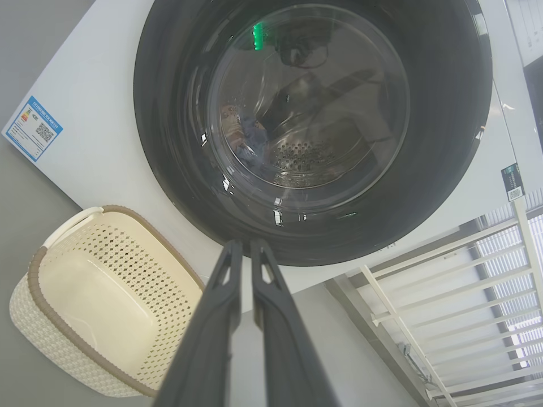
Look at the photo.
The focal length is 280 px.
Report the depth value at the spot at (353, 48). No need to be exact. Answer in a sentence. The camera is 0.38m from the spot at (353, 48).
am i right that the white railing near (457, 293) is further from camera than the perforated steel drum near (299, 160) yes
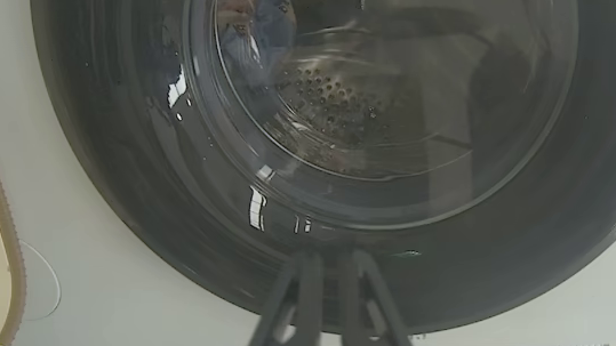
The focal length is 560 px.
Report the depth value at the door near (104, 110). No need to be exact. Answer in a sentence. The camera is 0.44m from the door near (104, 110).
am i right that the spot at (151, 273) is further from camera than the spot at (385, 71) yes
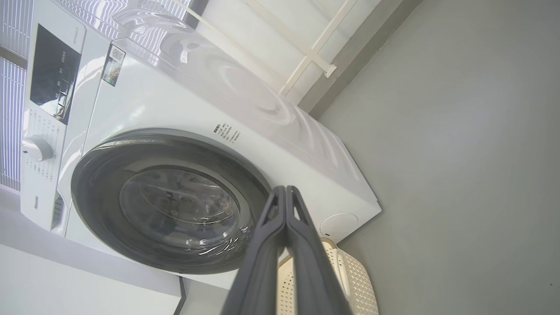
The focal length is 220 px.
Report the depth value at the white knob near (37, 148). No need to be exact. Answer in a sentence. The camera is 0.42m from the white knob near (37, 148).
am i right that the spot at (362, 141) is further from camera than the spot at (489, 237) yes
